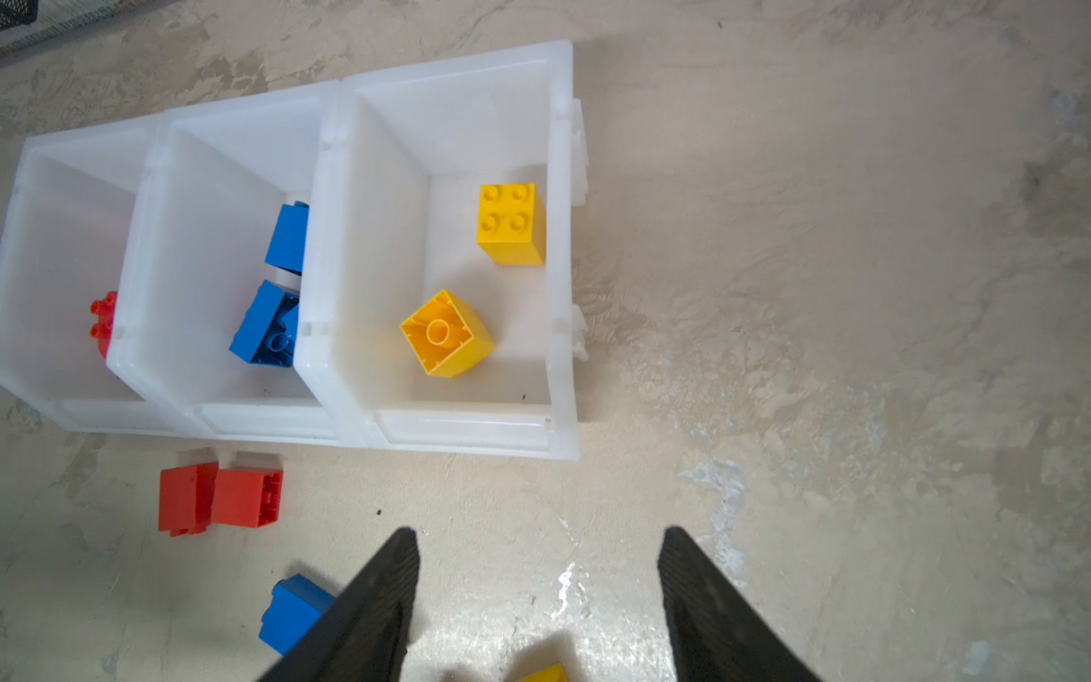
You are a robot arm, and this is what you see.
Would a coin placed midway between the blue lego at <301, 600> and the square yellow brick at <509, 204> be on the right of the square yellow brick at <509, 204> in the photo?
no
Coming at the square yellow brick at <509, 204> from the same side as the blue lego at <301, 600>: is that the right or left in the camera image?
left
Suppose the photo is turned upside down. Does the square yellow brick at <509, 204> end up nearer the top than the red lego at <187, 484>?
no
